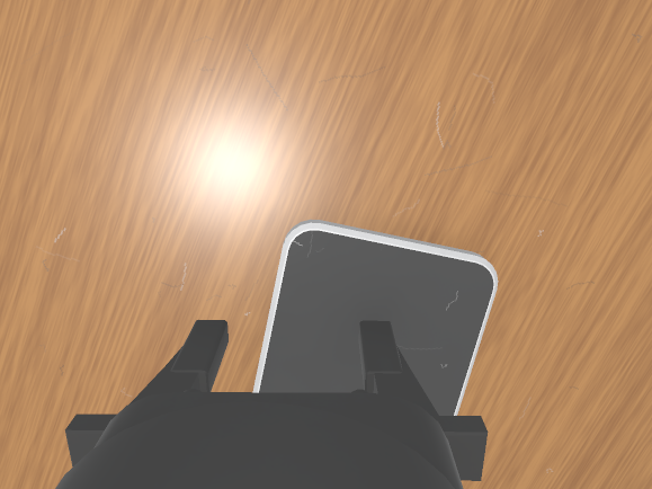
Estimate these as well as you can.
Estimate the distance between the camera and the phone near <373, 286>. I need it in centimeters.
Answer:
About 16.0 centimeters.
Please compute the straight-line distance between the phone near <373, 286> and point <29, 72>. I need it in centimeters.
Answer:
About 12.1 centimeters.
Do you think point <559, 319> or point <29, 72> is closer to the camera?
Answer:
Point <29, 72>.
